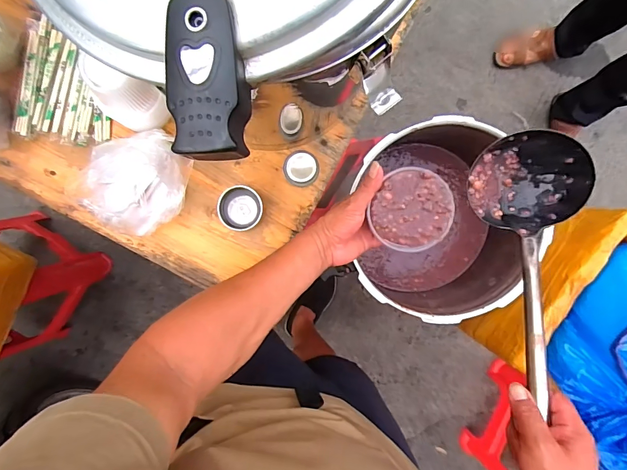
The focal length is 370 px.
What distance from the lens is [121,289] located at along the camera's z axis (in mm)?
1360

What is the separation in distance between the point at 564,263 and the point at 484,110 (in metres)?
0.89

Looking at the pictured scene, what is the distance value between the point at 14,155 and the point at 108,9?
53.1 centimetres

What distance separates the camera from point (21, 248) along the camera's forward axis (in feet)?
4.13

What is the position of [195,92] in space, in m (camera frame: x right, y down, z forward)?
(-0.080, -0.096, 0.241)

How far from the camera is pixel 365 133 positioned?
1.41 m

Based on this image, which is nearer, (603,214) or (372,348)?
(603,214)

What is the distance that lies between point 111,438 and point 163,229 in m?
0.43

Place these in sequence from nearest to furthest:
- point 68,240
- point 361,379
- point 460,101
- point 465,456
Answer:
point 361,379, point 68,240, point 460,101, point 465,456

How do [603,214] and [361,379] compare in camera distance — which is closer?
[603,214]

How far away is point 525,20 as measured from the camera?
56.12 inches

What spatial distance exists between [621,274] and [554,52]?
3.394 ft

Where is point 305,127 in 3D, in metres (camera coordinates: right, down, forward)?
(-0.015, -0.173, 0.596)

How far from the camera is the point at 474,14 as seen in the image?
1346 mm

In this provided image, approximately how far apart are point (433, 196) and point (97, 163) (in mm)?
492

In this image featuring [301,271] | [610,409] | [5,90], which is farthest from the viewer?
[610,409]

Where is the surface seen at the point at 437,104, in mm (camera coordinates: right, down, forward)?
(433, -461, 1367)

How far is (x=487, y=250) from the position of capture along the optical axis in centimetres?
80.8

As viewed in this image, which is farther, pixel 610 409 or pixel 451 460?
pixel 451 460

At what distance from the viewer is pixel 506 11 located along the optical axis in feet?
4.65

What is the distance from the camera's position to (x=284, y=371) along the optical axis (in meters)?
0.69

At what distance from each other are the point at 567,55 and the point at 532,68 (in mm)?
99

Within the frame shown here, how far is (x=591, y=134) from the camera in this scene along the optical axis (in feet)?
4.71
